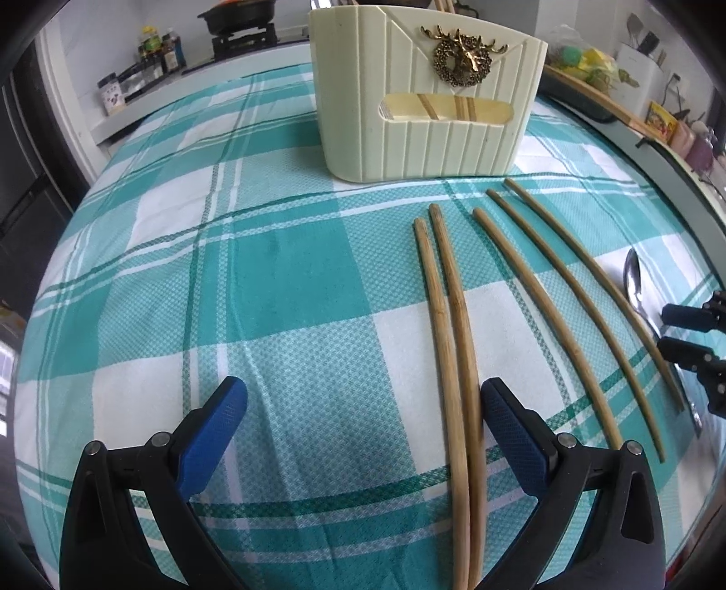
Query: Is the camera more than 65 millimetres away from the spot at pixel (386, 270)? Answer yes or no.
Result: Yes
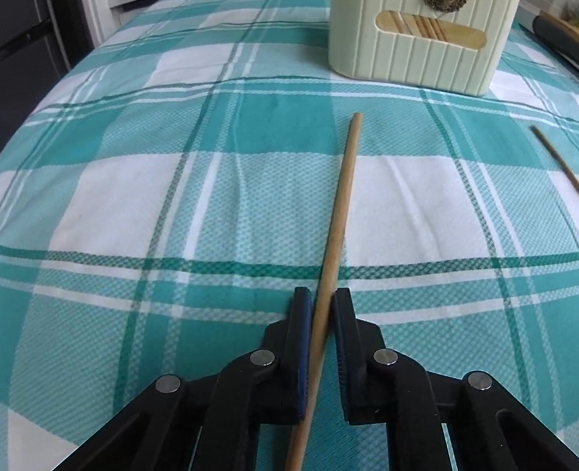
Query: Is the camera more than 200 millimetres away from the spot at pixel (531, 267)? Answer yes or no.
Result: No
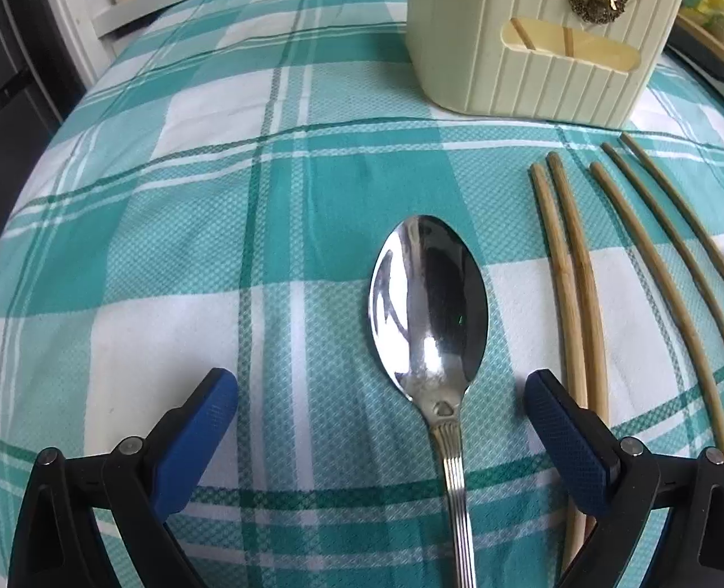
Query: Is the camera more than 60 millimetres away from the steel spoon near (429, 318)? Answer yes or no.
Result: Yes
